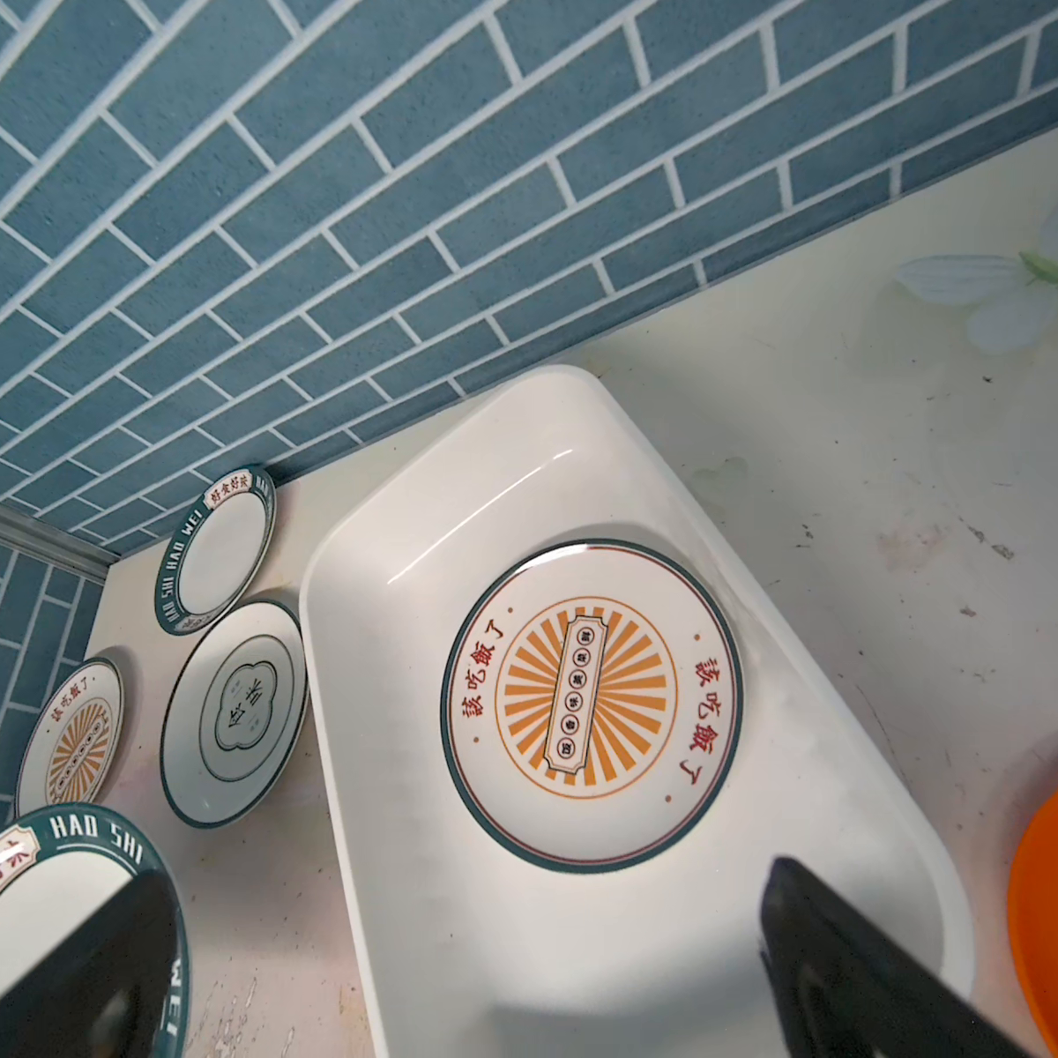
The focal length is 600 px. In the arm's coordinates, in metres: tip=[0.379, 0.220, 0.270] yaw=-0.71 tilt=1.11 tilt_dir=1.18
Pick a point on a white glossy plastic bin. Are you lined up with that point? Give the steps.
White glossy plastic bin: pixel (512, 944)
Going straight down, the gripper lands at: (751, 923)
Offset right in the picture ≈ -0.125 m
Offset up in the picture ≈ -0.007 m
Picture right, in the arm's axes = (cos(yaw), sin(yaw)) = (cos(-0.71), sin(-0.71)) = (0.758, -0.652)
Picture up, in the arm's axes = (-sin(yaw), cos(yaw)) = (0.652, 0.758)
Move = offset right · picture right + offset up · picture up = -0.125 · (0.758, -0.652) + (-0.007) · (0.652, 0.758) = (-0.099, 0.076) m
New position = tip + move = (0.379, 0.220) + (-0.099, 0.076) = (0.280, 0.296) m
Length of the move = √((-0.099)² + 0.076²) = 0.125 m
Lined up (within 0.02 m)? 0.125 ≥ 0.02, so no
